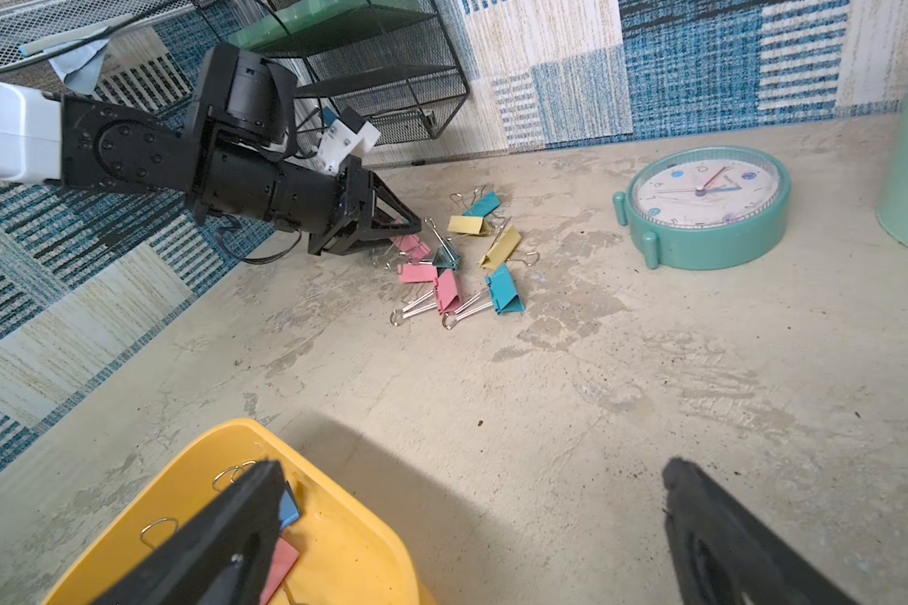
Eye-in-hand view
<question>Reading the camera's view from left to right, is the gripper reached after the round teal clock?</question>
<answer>no</answer>
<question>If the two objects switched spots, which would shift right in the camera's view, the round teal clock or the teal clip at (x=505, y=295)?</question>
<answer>the teal clip</answer>
